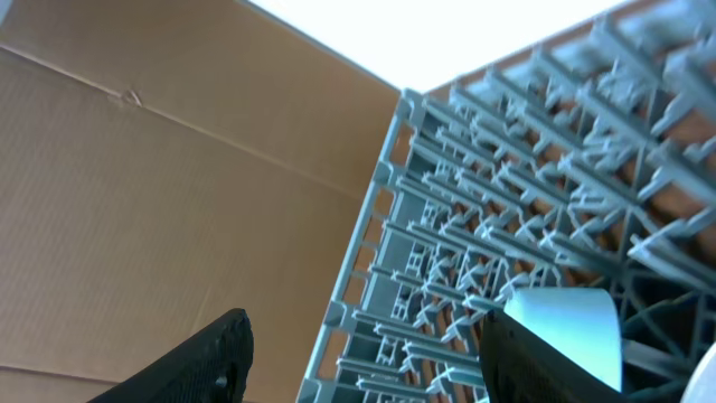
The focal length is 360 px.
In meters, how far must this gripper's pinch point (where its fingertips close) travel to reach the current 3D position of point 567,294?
0.15

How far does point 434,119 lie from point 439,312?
0.839 feet

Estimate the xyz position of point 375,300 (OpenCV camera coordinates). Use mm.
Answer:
(18, 125, 461)

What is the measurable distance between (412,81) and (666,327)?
52.4 cm

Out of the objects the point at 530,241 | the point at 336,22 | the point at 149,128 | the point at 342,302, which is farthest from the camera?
the point at 336,22

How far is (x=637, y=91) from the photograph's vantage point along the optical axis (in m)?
0.28

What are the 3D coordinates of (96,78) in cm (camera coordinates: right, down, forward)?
(-36.3, -16.9, 49.3)

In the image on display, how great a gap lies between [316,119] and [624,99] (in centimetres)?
44.9

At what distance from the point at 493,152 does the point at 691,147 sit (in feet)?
0.62

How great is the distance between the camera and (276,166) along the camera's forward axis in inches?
23.65

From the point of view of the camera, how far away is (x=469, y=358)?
1.103 ft

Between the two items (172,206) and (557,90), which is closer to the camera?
(557,90)

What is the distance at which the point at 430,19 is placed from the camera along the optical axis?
1.579ft

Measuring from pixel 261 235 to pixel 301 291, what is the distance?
11.9 cm

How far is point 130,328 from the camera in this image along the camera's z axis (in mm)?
515

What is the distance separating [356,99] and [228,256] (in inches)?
13.77

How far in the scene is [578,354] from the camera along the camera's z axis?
0.17 meters

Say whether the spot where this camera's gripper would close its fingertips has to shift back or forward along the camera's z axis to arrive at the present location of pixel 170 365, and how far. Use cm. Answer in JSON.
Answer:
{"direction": "back", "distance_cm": 3.2}

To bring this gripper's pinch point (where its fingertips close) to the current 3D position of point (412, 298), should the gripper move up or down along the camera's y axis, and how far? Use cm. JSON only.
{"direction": "down", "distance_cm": 8.6}

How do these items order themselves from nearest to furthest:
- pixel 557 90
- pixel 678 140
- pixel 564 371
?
pixel 564 371
pixel 678 140
pixel 557 90

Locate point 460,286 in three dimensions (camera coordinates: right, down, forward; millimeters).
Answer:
(105, 89, 384)

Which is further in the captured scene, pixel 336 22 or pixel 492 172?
pixel 336 22

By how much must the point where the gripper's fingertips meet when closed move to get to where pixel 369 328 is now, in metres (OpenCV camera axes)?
(0.012, 0.127, 0.366)

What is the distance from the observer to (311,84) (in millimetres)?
623

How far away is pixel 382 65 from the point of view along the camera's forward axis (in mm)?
638

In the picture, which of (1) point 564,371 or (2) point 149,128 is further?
(2) point 149,128

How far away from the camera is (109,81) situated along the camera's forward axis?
49.9cm
